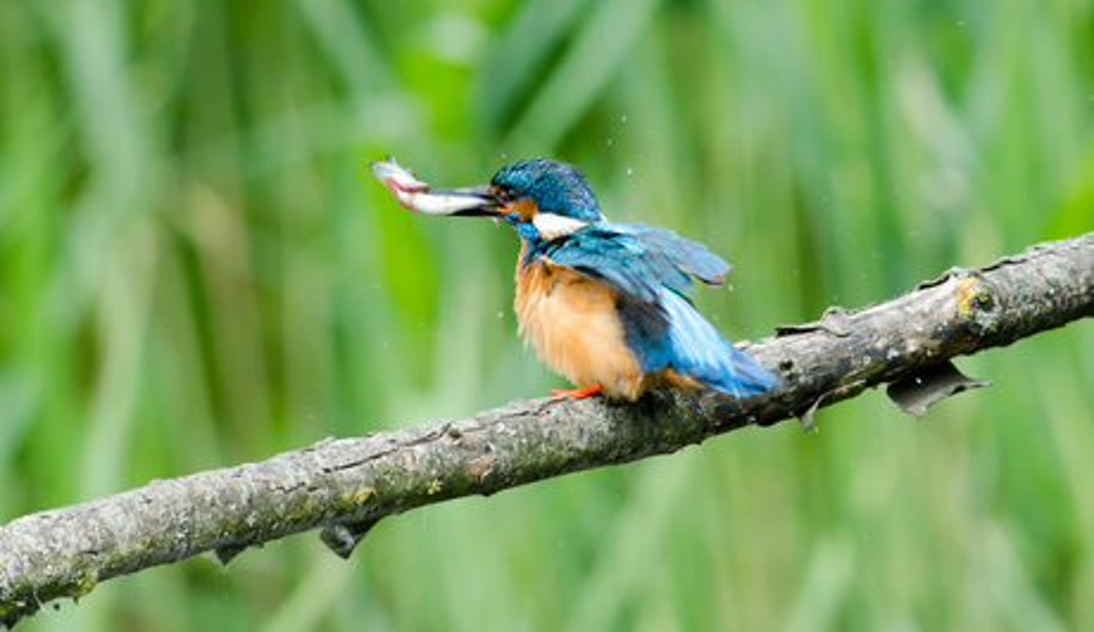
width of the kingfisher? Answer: That'd be about 5.5 centimetres.
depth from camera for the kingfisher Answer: Around 51.7 centimetres.
